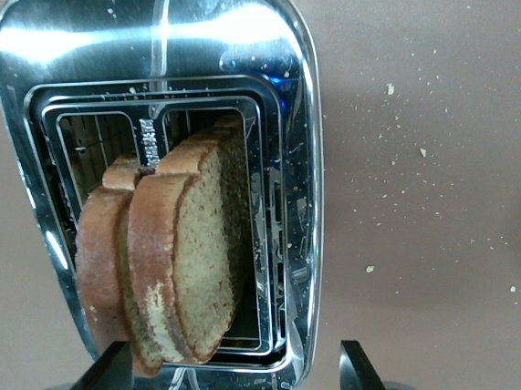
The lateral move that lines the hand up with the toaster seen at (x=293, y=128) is 1.0 inches to the right.
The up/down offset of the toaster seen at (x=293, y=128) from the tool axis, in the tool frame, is 3.9 inches up.
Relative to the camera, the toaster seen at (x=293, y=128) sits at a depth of 5.9 inches.
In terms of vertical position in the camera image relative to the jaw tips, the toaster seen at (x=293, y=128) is further up.
